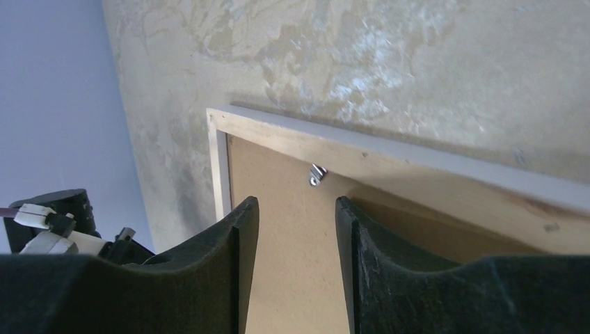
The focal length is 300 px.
Along the camera's viewing axis, the point at (469, 37) is ten centimetres out.
Along the camera's viewing axis, the point at (279, 91) is nineteen centimetres out.
Along the camera's viewing axis, the point at (543, 109) is nine centimetres out.
Along the camera's viewing axis, the point at (483, 153) is eleven centimetres out.
